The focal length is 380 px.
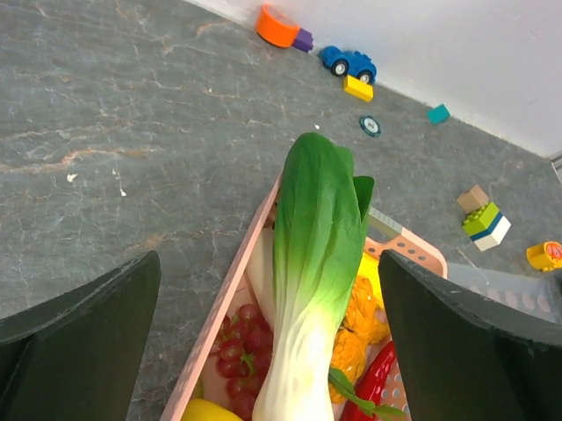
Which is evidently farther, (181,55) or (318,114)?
(318,114)

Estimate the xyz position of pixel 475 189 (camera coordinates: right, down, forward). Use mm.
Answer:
(308, -33, 606)

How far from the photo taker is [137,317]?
12.2cm

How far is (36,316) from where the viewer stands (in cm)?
8.3

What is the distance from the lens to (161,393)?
1.010 ft

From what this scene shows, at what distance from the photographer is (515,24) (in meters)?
0.60

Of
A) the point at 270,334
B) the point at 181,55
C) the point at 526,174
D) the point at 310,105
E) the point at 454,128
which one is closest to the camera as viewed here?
the point at 270,334

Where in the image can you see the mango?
(208, 410)

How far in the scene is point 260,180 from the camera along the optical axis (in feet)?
1.49

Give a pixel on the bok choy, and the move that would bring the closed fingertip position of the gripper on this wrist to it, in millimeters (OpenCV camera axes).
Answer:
(315, 254), offset (30, 14, 133)

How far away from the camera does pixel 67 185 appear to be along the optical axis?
1.132 feet

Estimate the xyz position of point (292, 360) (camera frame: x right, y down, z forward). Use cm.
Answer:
(0.8, 10.6, 26.9)

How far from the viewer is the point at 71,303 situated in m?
0.09

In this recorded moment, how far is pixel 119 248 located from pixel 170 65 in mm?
247

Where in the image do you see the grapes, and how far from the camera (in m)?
(241, 334), 0.324 m

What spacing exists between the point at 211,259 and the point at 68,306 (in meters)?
0.29

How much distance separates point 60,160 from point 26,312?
31.3cm

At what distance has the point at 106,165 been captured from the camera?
37.1 centimetres

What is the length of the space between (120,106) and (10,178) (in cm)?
13.3

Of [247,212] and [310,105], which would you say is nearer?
[247,212]
